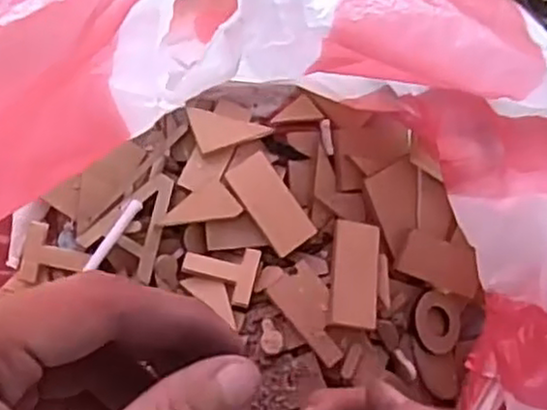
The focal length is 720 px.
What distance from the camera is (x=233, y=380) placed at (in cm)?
18.4

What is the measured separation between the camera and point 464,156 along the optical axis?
271 mm

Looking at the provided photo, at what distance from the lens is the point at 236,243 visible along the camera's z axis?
283 millimetres

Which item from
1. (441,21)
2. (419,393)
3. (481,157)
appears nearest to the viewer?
(441,21)

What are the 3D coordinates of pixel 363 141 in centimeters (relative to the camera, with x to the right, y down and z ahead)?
(3.7, -2.6, 29.8)

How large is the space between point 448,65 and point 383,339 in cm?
16.0

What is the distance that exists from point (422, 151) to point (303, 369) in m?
0.098

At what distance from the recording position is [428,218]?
0.987 feet

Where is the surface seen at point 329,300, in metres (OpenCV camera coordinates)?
(0.022, 0.037, 0.281)

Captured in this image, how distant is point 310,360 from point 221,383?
0.333 feet

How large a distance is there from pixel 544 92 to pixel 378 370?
6.00 inches

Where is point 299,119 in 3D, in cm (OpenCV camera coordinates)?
(1.1, -3.5, 29.6)

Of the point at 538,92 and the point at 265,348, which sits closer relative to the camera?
the point at 538,92

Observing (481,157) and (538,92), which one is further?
(481,157)

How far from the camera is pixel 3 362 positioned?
15.5 centimetres

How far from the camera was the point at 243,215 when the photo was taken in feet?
0.934

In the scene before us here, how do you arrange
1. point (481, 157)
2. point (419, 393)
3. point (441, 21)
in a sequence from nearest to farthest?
point (441, 21)
point (481, 157)
point (419, 393)

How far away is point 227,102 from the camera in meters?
0.294

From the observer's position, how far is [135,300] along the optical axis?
17.9 cm

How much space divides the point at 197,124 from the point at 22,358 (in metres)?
0.146

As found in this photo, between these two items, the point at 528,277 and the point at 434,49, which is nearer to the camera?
the point at 434,49

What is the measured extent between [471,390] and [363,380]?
43 mm

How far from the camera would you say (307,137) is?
296 mm
